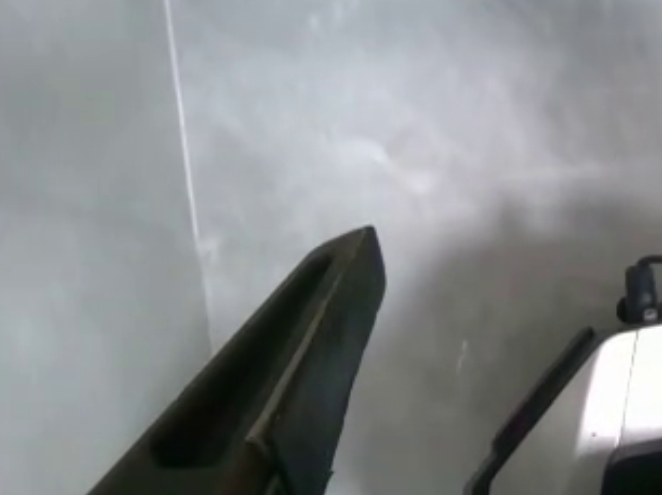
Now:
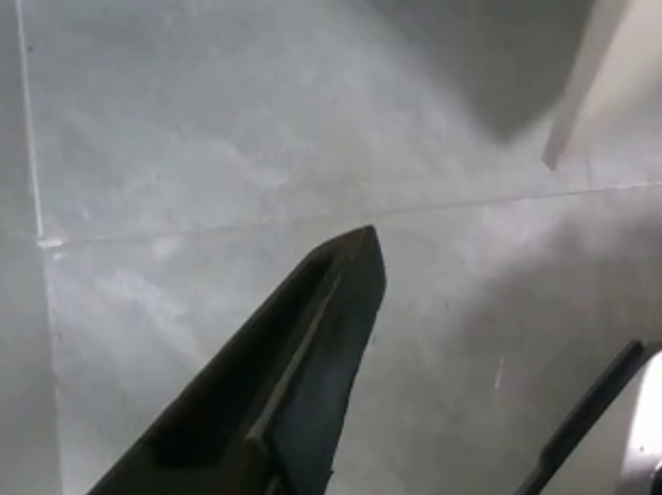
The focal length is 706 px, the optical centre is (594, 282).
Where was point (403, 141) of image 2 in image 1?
[544, 138]
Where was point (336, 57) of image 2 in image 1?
[479, 57]
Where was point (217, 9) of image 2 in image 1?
[363, 10]
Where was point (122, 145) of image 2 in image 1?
[270, 147]
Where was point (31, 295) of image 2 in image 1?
[194, 298]
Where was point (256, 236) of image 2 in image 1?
[404, 234]
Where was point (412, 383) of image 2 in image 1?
hidden
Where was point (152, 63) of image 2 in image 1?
[301, 65]
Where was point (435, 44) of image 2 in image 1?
[573, 43]
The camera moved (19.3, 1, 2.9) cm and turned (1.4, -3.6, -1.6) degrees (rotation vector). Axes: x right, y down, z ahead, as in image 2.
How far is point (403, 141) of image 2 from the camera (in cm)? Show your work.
Match in image 1: (544, 138)
Lens distortion: small
Without the rotation = (544, 138) rotated by (-1.4, 3.6, 1.6) degrees = (592, 155)
Disparity in x = 592 − 403 = 189 px
Pixels from centre = 592 − 594 = -2 px
Depth = (focal length × move right − pixels from centre × move ahead) ÷ disparity = (706 × 19.3 − (-2) × 2.9) ÷ 189 = (13625.8 − (-5.8)) ÷ 189 = 13631.6 ÷ 189 = 72.1 cm
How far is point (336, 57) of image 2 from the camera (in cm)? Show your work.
Match in image 1: (479, 57)
Lens distortion: small
Without the rotation = (479, 57) rotated by (-1.4, 3.6, 1.6) degrees = (531, 75)
Disparity in x = 531 − 336 = 195 px
Pixels from centre = 531 − 594 = -63 px
Depth = (focal length × move right − pixels from centre × move ahead) ÷ disparity = (706 × 19.3 − (-63) × 2.9) ÷ 195 = (13625.8 − (-182.7)) ÷ 195 = 13808.5 ÷ 195 = 70.8 cm
